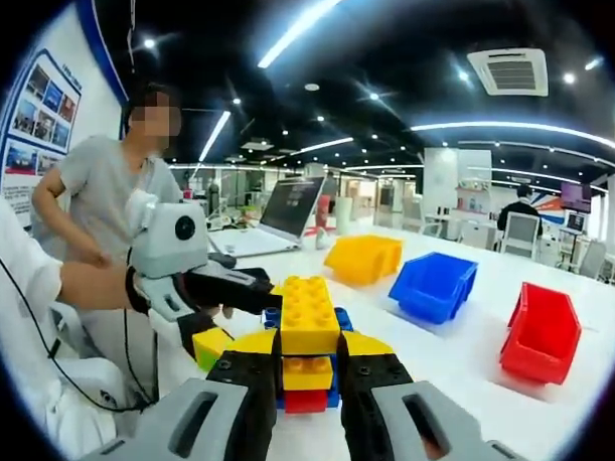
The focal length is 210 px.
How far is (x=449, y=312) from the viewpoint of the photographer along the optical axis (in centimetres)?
24.1

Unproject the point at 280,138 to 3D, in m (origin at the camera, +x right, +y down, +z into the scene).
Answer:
(-0.677, -2.293, 4.906)

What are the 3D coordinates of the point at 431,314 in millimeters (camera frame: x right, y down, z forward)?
(189, 128, 267)

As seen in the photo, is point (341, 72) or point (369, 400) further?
point (341, 72)

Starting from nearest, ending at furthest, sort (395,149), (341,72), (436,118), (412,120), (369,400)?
(369,400), (341,72), (436,118), (412,120), (395,149)

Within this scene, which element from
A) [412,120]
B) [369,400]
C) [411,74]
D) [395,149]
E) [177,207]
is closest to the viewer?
[369,400]

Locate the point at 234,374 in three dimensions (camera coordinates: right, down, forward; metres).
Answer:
(-0.026, 0.052, 0.060)

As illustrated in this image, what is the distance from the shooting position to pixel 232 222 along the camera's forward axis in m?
1.10

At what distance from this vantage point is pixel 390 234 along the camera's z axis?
3.512ft

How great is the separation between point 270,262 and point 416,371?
1.458 feet

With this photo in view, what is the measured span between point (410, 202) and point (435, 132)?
2.36m

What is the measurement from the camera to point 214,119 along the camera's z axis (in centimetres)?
386.6

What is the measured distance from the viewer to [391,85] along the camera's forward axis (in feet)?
8.04

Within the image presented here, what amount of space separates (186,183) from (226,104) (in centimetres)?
284.9

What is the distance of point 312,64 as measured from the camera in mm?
2252

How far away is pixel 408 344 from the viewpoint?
232 mm

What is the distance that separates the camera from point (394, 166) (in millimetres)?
4760

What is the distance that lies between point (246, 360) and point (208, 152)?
240.97 inches

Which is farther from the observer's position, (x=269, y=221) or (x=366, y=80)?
(x=366, y=80)

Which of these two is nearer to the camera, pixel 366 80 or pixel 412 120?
pixel 366 80

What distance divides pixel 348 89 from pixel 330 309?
141.16 inches

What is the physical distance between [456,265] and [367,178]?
4936 mm

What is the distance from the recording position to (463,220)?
8.304ft
